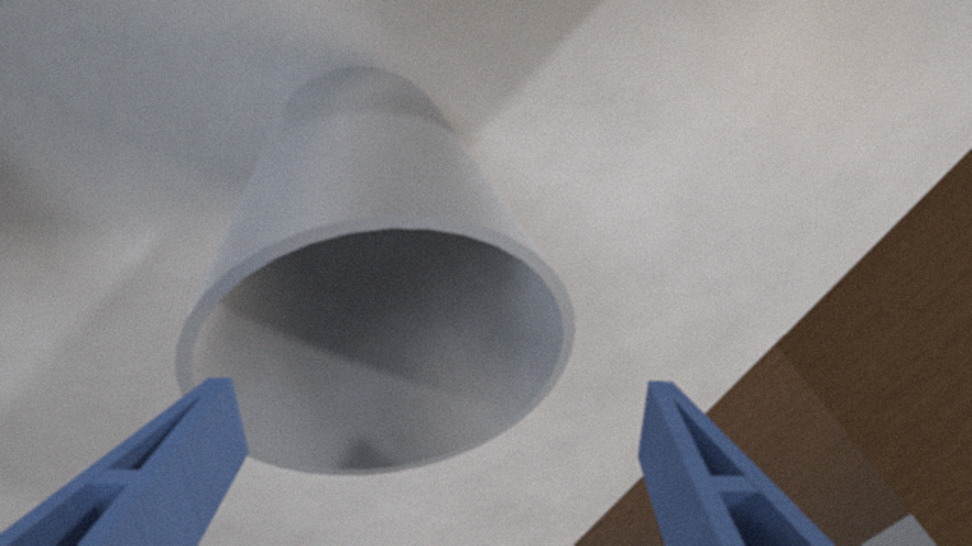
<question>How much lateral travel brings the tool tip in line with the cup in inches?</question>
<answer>left 1.2 inches</answer>
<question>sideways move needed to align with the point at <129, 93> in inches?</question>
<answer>left 4.1 inches</answer>
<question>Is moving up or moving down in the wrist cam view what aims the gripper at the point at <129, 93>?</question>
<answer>up</answer>
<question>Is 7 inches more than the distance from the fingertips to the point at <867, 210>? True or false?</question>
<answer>false</answer>
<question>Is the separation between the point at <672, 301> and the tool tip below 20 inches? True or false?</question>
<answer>true</answer>
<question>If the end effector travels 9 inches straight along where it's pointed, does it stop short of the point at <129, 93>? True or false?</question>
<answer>false</answer>
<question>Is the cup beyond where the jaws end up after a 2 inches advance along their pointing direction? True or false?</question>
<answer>true</answer>
